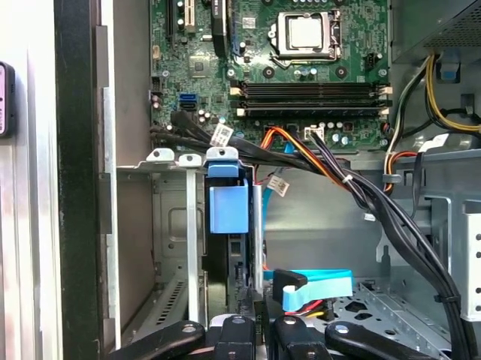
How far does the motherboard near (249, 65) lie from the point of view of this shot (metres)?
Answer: 0.305 metres.
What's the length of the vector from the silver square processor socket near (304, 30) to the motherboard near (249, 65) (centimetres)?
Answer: 6.6 centimetres.
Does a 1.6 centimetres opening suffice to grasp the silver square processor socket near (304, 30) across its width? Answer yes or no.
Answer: No.
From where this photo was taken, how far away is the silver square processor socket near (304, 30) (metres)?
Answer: 0.301 metres.
